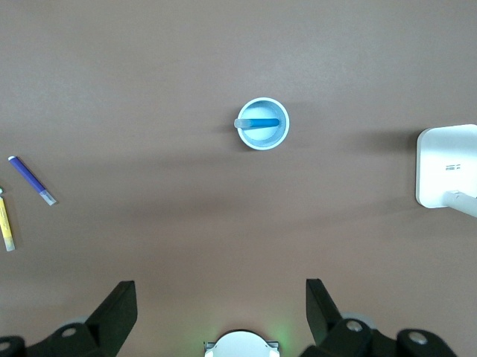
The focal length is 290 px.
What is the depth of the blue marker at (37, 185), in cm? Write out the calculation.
Actual size ≈ 13.4 cm
Opposite edges: (10, 156), (54, 204)
Size in pixels = √((54 - 10)² + (204 - 156)²) = 65 px
Distance = focal length × actual size / size in pixels = 290 × 13.4 / 65 = 59.8 cm
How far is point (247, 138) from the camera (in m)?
0.566
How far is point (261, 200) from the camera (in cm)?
63.1
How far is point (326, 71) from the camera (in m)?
0.563
